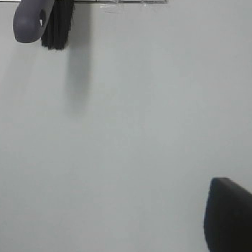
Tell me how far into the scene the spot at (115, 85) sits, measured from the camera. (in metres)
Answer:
0.464
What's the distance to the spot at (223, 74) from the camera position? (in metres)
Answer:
0.481
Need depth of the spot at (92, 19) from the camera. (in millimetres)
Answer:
544
